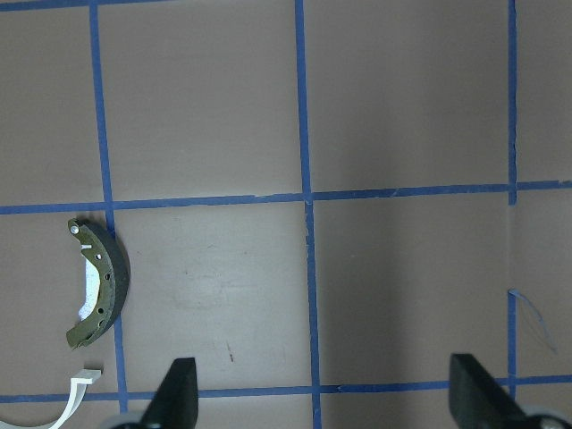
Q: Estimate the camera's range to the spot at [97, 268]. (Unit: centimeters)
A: Approximately 49.0 cm.
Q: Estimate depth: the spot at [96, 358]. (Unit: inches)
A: Estimated at 20.3 in.
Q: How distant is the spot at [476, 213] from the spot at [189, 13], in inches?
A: Roughly 16.2 in.
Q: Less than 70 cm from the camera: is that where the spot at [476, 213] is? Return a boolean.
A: true
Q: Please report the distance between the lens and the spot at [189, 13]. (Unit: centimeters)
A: The camera is 48.1 cm from the spot at [189, 13].
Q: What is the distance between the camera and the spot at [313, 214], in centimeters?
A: I'd say 49.8 cm.
